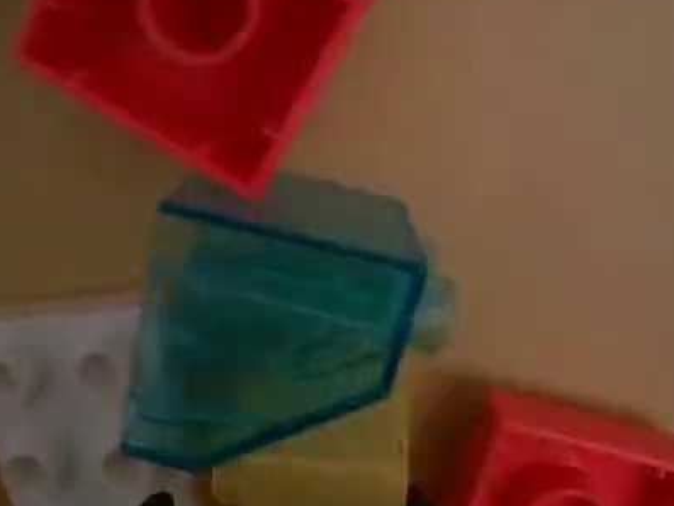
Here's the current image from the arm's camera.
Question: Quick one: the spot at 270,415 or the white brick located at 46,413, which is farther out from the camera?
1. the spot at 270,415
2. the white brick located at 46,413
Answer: 2

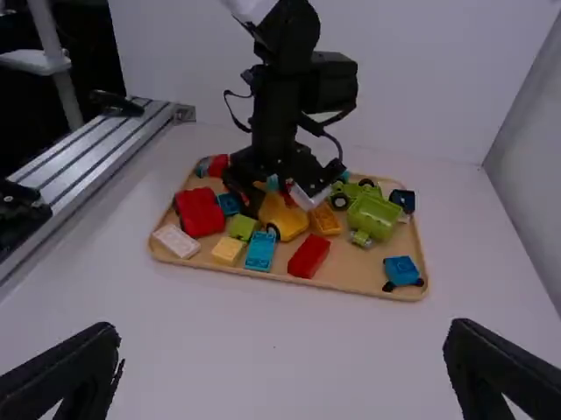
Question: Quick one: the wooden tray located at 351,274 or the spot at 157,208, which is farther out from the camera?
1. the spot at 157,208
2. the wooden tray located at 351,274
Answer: 1

